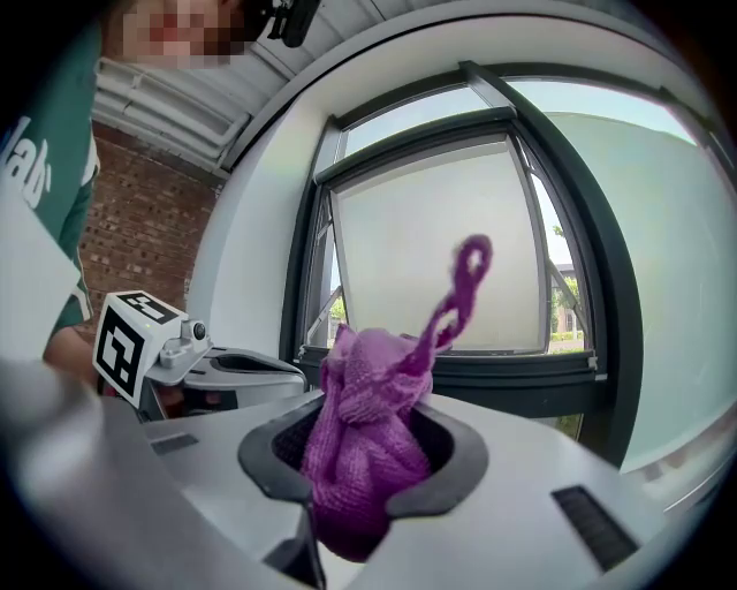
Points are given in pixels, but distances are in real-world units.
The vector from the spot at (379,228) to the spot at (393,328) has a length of 40 centimetres.
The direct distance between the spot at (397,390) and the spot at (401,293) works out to 57 centimetres.
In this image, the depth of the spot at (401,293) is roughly 63 centimetres.
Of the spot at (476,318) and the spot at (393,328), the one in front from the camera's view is the spot at (476,318).
